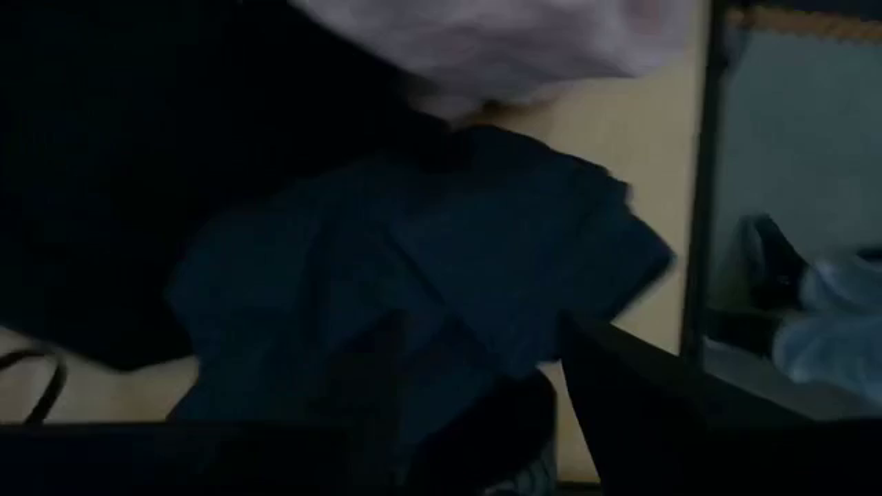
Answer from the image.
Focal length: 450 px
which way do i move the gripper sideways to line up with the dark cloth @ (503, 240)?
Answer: right
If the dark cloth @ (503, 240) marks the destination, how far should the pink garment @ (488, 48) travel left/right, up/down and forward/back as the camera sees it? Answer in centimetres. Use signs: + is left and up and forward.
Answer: (-0.9, -7.7, +2.5)
